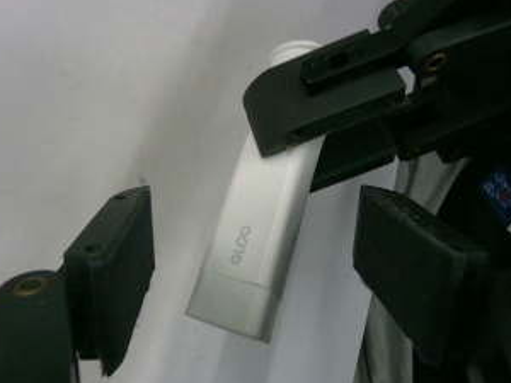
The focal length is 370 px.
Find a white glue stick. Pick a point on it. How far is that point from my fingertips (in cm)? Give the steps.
Where the fingertips would meet: at (256, 210), depth ≈ 11.4 cm
White glue stick: at (259, 244), depth ≈ 9.2 cm
Ahead = object depth - fingertip depth = 9.2 - 11.4 = -2.2 cm
Right of the fingertips ≈ -0.1 cm
Down from the fingertips ≈ 0.7 cm
Total distance = √(ahead² + right² + down²) = √((-2.2)² + (-0.1)² + 0.7²) = 2.3 cm
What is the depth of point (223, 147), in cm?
19.4
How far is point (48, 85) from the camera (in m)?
0.188
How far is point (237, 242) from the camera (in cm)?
9.3
